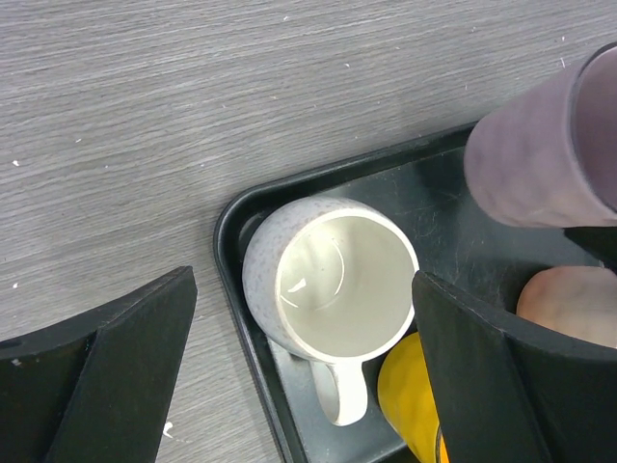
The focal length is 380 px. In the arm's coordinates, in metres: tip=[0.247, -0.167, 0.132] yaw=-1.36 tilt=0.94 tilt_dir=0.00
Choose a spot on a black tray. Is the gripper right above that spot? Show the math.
Black tray: pixel (412, 180)
Spot straight below the gripper: (286, 270)
Gap right in the image ≈ 0.118 m
Gap up in the image ≈ 0.063 m
Image right, in the arm's axes = (cos(yaw), sin(yaw)) = (cos(-1.36), sin(-1.36)) = (0.209, -0.978)
Image up, in the arm's axes = (-sin(yaw), cos(yaw)) = (0.978, 0.209)
Move = gap right × image right + gap up × image up = 0.118 × (0.209, -0.978) + 0.063 × (0.978, 0.209) = (0.086, -0.102) m
Goal = tip + move = (0.247, -0.167) + (0.086, -0.102) = (0.333, -0.269) m
Distance to move = √(0.086² + (-0.102)²) = 0.133 m
Lined up (within 0.02 m)? 0.133 ≥ 0.02, so no
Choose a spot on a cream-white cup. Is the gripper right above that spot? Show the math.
Cream-white cup: pixel (331, 267)
Spot straight below the gripper: (286, 270)
Gap right in the image ≈ 0.050 m
Gap up in the image ≈ -0.004 m
Image right, in the arm's axes = (cos(yaw), sin(yaw)) = (cos(-1.36), sin(-1.36)) = (0.209, -0.978)
Image up, in the arm's axes = (-sin(yaw), cos(yaw)) = (0.978, 0.209)
Move = gap right × image right + gap up × image up = 0.050 × (0.209, -0.978) + (-0.004) × (0.978, 0.209) = (0.007, -0.050) m
Goal = tip + move = (0.247, -0.167) + (0.007, -0.050) = (0.254, -0.217) m
Distance to move = √(0.007² + (-0.050)²) = 0.050 m
Lined up (within 0.02 m)? 0.050 ≥ 0.02, so no
